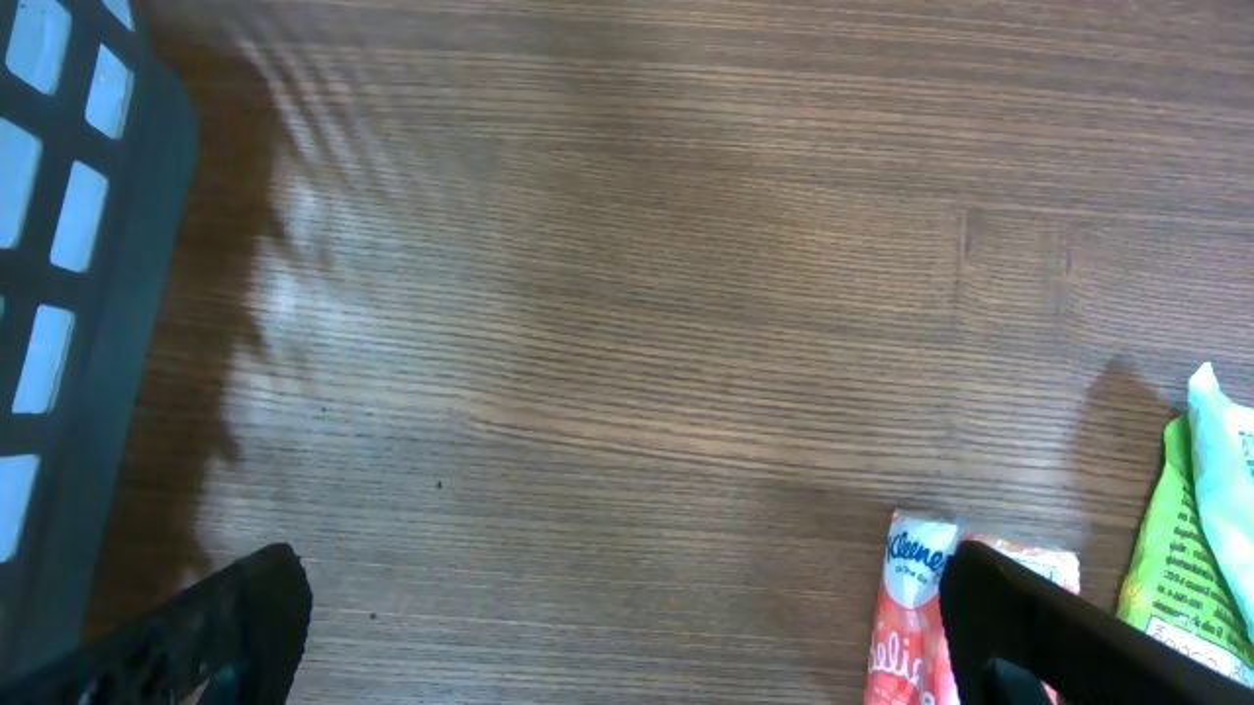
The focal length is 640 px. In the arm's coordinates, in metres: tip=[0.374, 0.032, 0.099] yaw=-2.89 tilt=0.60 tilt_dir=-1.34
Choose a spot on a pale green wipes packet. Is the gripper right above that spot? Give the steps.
Pale green wipes packet: pixel (1178, 606)
Where the gripper would land: (620, 507)
Gap right in the picture: about 0.169 m
Gap up in the picture: about -0.026 m
Picture right, in the arm's axes = (cos(yaw), sin(yaw)) = (cos(-2.89), sin(-2.89)) = (-0.969, -0.249)
Picture up, in the arm's axes = (-sin(yaw), cos(yaw)) = (0.249, -0.969)
Move = gap right * picture right + gap up * picture up = 0.169 * (-0.969, -0.249) + (-0.026) * (0.249, -0.969) = (-0.170, -0.017) m
Goal = tip + move = (0.374, 0.032) + (-0.170, -0.017) = (0.204, 0.015) m
Length of the move = sqrt((-0.170)^2 + (-0.017)^2) = 0.171 m
Lined up (within 0.02 m)? 0.171 >= 0.02, so no
